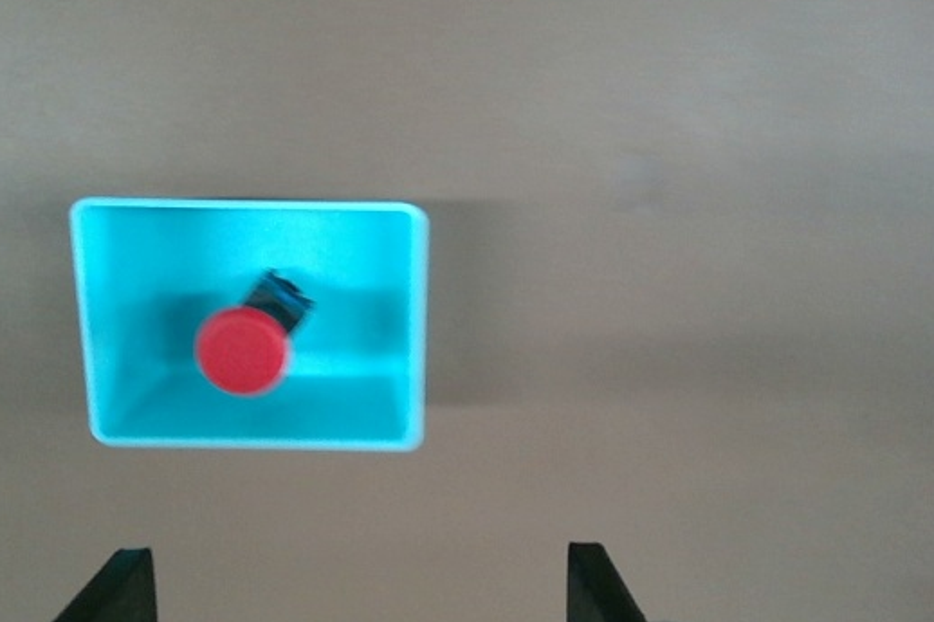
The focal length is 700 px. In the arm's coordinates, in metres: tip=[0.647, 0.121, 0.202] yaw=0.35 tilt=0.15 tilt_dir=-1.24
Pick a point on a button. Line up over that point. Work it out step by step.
Button: at (246, 350)
Where the gripper would land: (390, 324)
Error right in the image ≈ -0.056 m
Error up in the image ≈ 0.012 m (as if seen from straight overhead; perspective puts the point's pixel below the landing spot)
Image right, in the arm's axes = (cos(yaw), sin(yaw)) = (cos(0.35), sin(0.35)) = (0.939, 0.343)
Image up, in the arm's axes = (-sin(yaw), cos(yaw)) = (-0.343, 0.939)
Move = error right × image right + error up × image up = -0.056 × (0.939, 0.343) + 0.012 × (-0.343, 0.939) = (-0.057, -0.008) m
Target = tip + move = (0.647, 0.121) + (-0.057, -0.008) = (0.590, 0.113) m
Length of the move = √((-0.057)² + (-0.008)²) = 0.058 m
Lined up before moving (within 0.02 m)? 0.058 ≥ 0.02, so no
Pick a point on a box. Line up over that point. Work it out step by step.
Box: at (415, 325)
Where the gripper would land: (390, 324)
Error right in the image ≈ 0.013 m
Error up in the image ≈ 0.015 m
Image right, in the arm's axes = (cos(yaw), sin(yaw)) = (cos(0.35), sin(0.35)) = (0.939, 0.343)
Image up, in the arm's axes = (-sin(yaw), cos(yaw)) = (-0.343, 0.939)
Move = error right × image right + error up × image up = 0.013 × (0.939, 0.343) + 0.015 × (-0.343, 0.939) = (0.007, 0.019) m
Target = tip + move = (0.647, 0.121) + (0.007, 0.019) = (0.654, 0.140) m
Length of the move = √(0.007² + 0.019²) = 0.02025 m
Lined up before moving (within 0.02 m)? 0.02025 ≥ 0.02, so no
